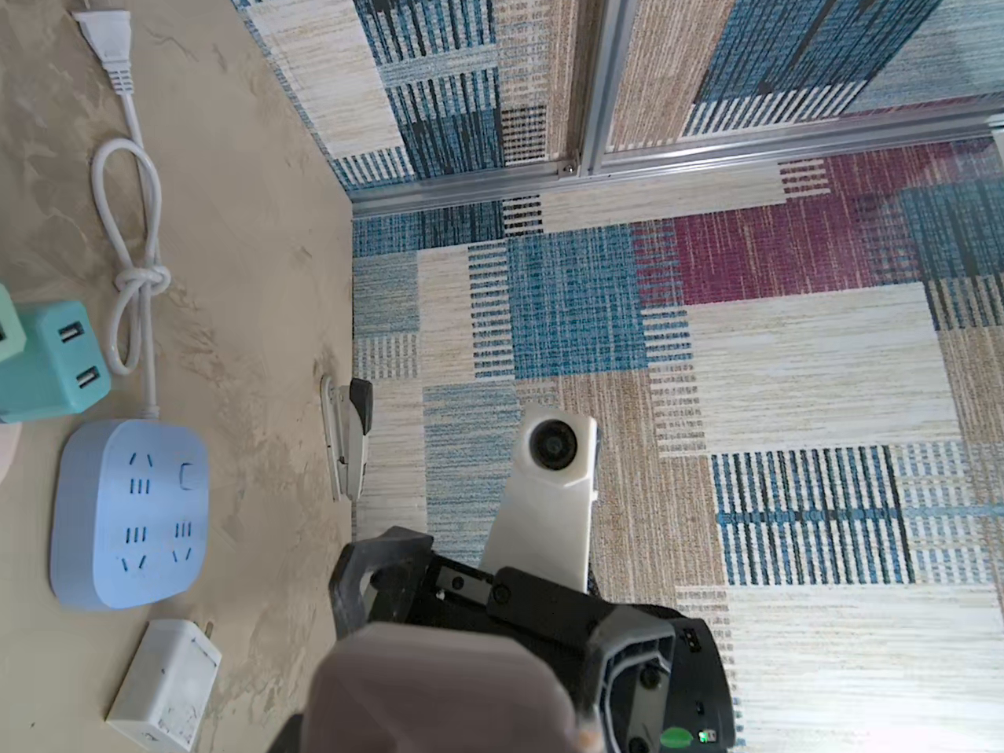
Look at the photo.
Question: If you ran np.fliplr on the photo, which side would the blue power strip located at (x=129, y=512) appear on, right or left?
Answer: right

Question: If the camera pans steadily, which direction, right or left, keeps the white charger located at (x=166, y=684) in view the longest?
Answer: left

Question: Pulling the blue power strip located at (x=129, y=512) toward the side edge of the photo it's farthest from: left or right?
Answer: right

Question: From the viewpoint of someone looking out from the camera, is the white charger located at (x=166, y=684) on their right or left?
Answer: left

